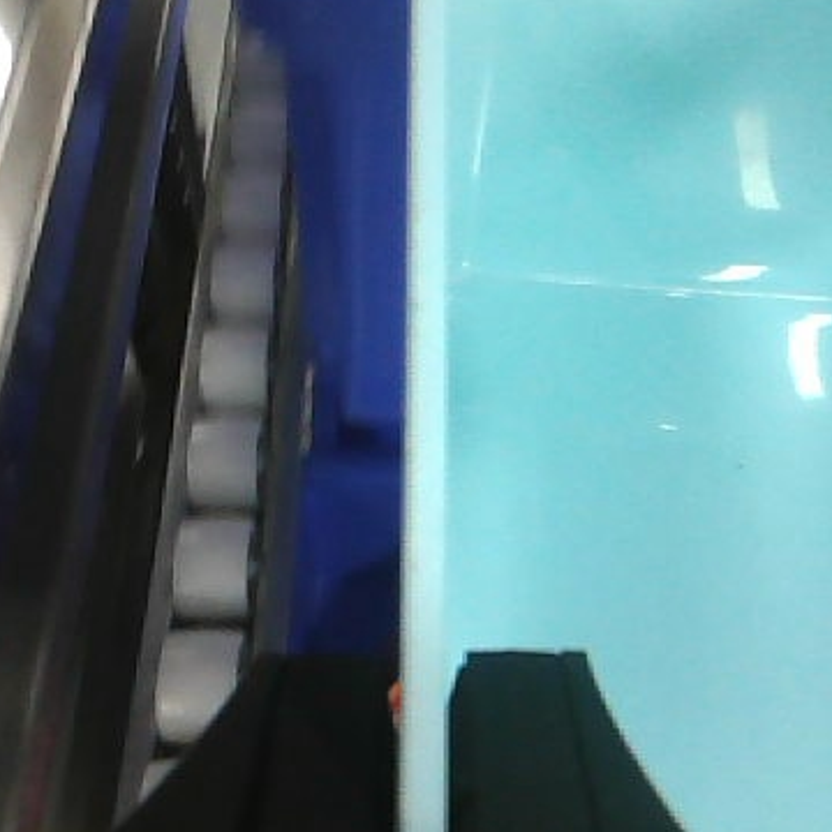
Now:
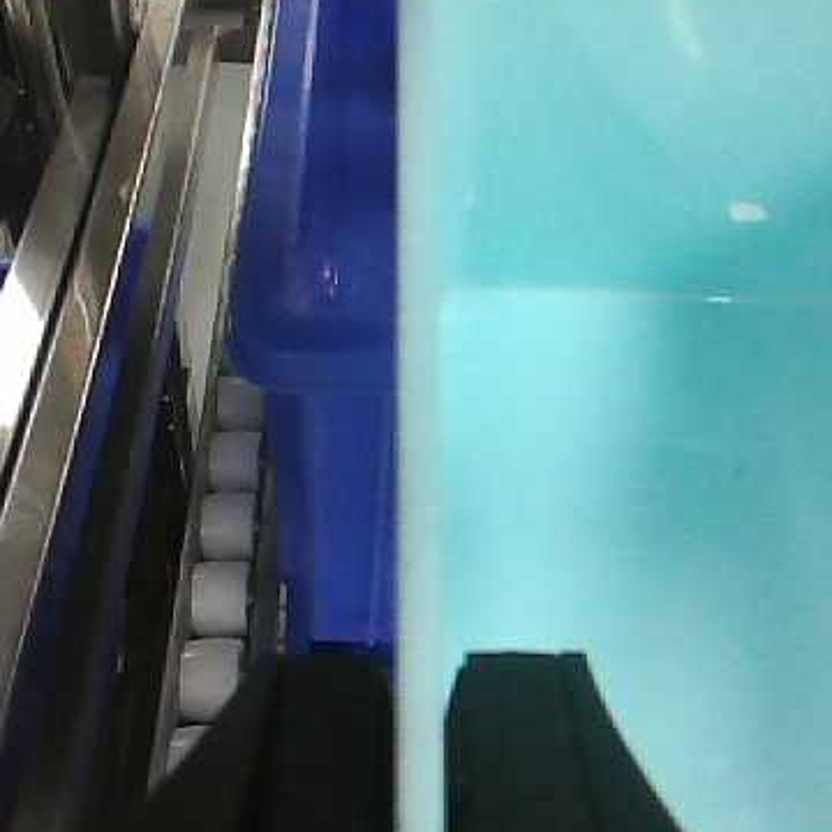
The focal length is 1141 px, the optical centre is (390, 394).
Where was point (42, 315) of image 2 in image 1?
[13, 24]
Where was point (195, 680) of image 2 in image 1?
[206, 463]
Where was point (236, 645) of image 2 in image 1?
[256, 423]
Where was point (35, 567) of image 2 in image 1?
[5, 325]
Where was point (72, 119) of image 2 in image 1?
out of view
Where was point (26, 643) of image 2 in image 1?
out of view
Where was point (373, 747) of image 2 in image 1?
on the gripper
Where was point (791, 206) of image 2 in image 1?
out of view
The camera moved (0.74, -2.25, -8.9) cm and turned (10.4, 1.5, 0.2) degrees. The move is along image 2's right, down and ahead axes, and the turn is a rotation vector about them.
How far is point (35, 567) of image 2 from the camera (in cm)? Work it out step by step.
Match in image 1: (5, 325)
Lens distortion: small
Corrected for the turn = (5, 325) rotated by (-10.4, -1.5, -0.2) degrees = (-31, 535)
Parallax in x = -31 - 35 = -66 px
Pixels from centre = -31 - 390 = -421 px
Depth = (focal length * move right - pixels from centre * move ahead) / parallax = (1141 * 0.74 - (-421) * (-8.9)) / (-66) = (844.34 - 3746.9) / (-66) = -2902.56 / (-66) = 44.0 cm
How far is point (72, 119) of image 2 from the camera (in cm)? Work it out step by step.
Match in image 1: out of view, so can't triangulate
Depth by eye ~ 70.0 cm
